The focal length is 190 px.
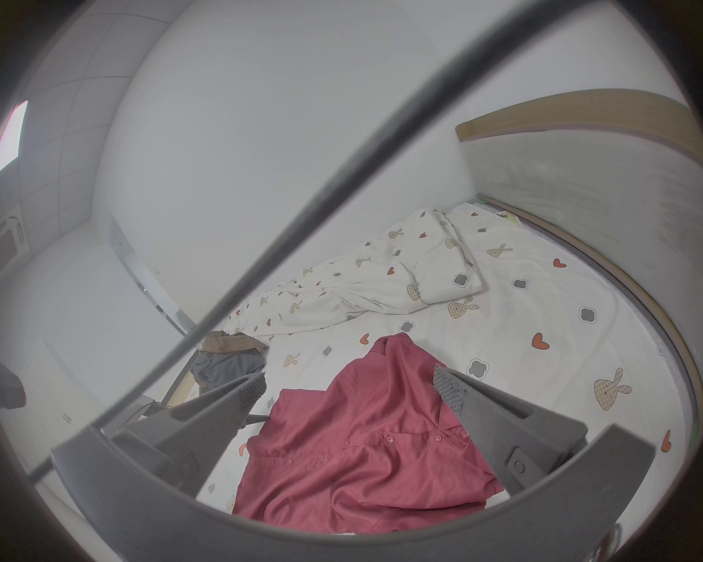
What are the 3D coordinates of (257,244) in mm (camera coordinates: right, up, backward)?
(-645, 252, -1214)

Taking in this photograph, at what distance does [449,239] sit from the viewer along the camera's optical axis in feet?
2.02

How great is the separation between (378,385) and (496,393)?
37.2cm

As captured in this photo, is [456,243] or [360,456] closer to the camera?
[360,456]

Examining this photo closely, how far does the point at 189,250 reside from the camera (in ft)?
4.21

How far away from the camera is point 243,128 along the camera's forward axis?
0.81 metres

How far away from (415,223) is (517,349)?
0.74 metres

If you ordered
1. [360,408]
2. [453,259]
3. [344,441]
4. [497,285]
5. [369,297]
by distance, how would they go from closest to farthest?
[344,441]
[360,408]
[497,285]
[453,259]
[369,297]

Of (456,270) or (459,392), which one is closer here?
(459,392)

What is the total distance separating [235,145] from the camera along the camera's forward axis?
0.86 metres

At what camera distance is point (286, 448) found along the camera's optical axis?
0.36m

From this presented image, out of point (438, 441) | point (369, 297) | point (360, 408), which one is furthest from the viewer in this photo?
point (369, 297)

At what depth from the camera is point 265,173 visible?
96.0 centimetres

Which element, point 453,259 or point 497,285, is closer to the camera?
point 497,285

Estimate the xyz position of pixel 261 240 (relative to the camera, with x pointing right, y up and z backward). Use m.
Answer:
(-0.601, 0.274, -1.196)

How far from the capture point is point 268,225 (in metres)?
1.14

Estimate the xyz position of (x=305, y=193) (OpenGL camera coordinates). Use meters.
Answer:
(-0.261, 0.504, -1.015)

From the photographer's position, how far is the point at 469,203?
0.93 metres

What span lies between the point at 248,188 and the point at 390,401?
4.180ft

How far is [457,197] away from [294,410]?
1.25 metres

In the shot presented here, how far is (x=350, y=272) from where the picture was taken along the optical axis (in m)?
0.91

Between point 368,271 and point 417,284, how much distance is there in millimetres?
284

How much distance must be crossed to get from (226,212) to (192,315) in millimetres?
1410
